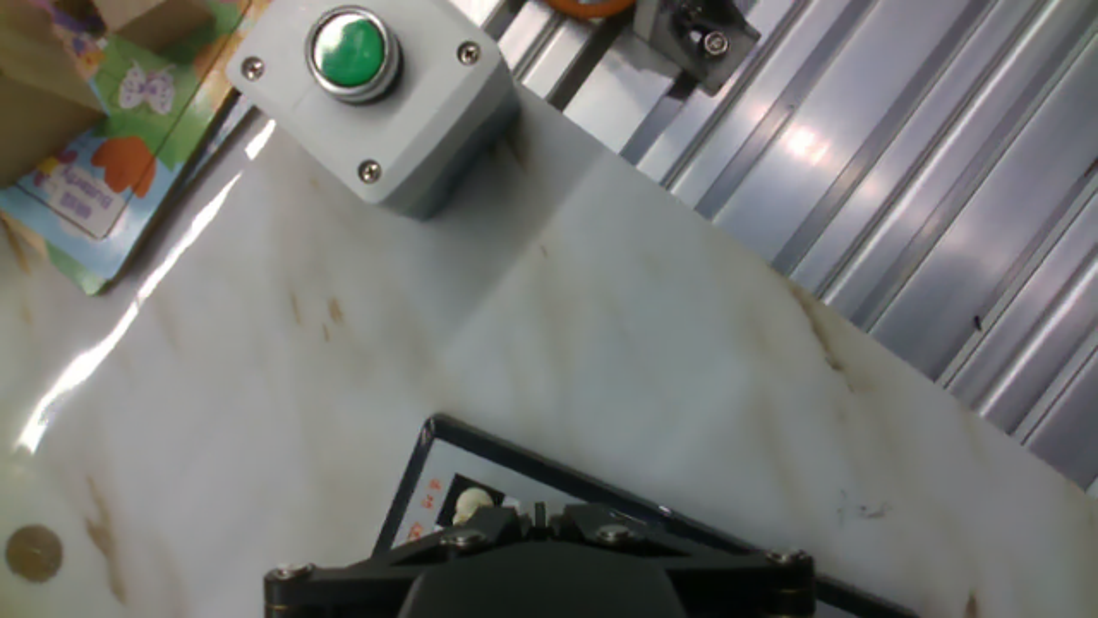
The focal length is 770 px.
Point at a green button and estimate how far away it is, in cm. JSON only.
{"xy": [349, 52], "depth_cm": 24.8}
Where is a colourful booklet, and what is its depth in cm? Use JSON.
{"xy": [81, 206], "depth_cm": 32.9}
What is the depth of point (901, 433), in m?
0.326
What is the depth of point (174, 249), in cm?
33.9
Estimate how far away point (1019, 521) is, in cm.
32.4
